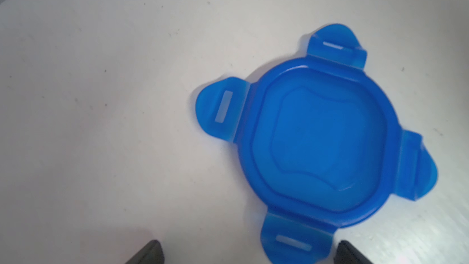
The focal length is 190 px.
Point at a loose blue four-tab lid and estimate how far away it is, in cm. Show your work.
Position in the image: (320, 146)
Edges: (248, 181), (392, 107)
Size in pixels = √((392 - 248)² + (181 - 107)²) = 162 px
Actual size ≈ 8.7 cm
Distance from the camera = focal length × actual size / size in pixels = 190 × 8.7 / 162 = 10.2 cm
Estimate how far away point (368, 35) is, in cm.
11.9
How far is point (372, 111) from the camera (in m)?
0.105
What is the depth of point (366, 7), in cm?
12.3
